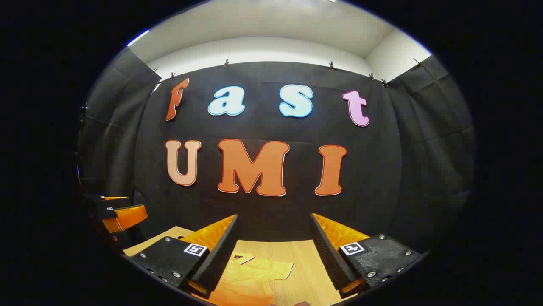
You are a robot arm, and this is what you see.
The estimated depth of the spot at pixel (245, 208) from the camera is 0.67 m.
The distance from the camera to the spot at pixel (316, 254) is 0.50 m.
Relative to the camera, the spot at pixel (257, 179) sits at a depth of 0.67 m.
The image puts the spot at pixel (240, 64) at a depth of 0.72 m.
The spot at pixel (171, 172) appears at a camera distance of 0.67 m.
